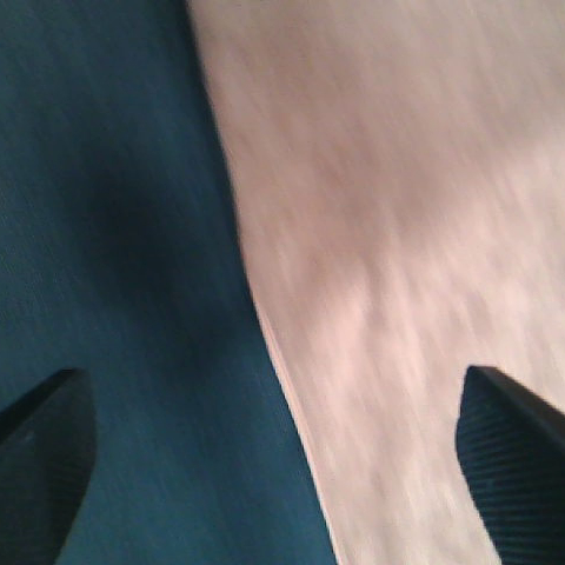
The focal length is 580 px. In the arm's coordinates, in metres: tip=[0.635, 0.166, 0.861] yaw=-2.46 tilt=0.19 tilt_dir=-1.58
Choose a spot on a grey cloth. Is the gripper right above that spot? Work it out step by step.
Grey cloth: pixel (68, 223)
Going straight down, the gripper lands at: (234, 271)
Offset right in the image ≈ -0.065 m
Offset up in the image ≈ 0.020 m
Image right, in the arm's axes = (cos(yaw), sin(yaw)) = (cos(-2.46), sin(-2.46)) = (-0.777, -0.630)
Image up, in the arm's axes = (-sin(yaw), cos(yaw)) = (0.630, -0.777)
Move = offset right × image right + offset up × image up = -0.065 × (-0.777, -0.630) + 0.020 × (0.630, -0.777) = (0.063, 0.025) m
New position = tip + move = (0.635, 0.166) + (0.063, 0.025) = (0.698, 0.191) m
Distance to move = √(0.063² + 0.025²) = 0.068 m
Lined up (within 0.02 m)? 0.068 ≥ 0.02, so no
